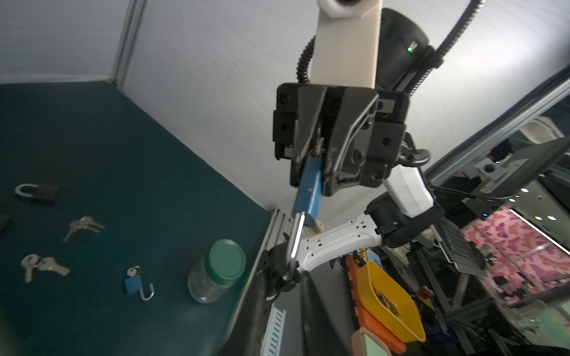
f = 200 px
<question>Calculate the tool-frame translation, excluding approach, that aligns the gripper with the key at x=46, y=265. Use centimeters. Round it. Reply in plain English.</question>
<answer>The sideways and vertical offset from the gripper's axis to the key at x=46, y=265 is 37cm to the left and 18cm down.</answer>
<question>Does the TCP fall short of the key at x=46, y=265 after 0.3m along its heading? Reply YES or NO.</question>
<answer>NO.</answer>
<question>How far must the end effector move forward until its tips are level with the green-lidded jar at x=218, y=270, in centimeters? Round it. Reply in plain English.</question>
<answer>The remaining forward travel before the fingers are even with the green-lidded jar at x=218, y=270 is 19cm.</answer>
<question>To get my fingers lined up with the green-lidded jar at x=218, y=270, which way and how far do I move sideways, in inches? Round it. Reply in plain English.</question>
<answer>The arm's lateral step to align the jaws with the green-lidded jar at x=218, y=270 is 4in to the left.</answer>
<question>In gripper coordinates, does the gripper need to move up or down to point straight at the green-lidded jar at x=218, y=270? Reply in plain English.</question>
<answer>To aim directly at the green-lidded jar at x=218, y=270, the end effector must shift, in its own frame, down.</answer>
